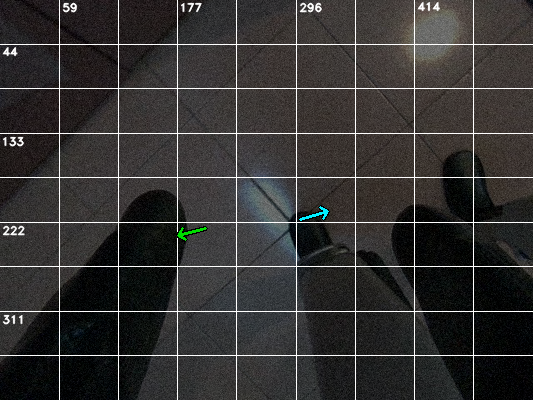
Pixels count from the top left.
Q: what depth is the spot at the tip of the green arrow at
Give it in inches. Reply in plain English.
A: The camera sees the spot at the tip of the green arrow at a depth of 3.8 inches.
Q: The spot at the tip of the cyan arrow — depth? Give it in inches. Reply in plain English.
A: The spot at the tip of the cyan arrow lies at roughly 26.0 inches from the camera.
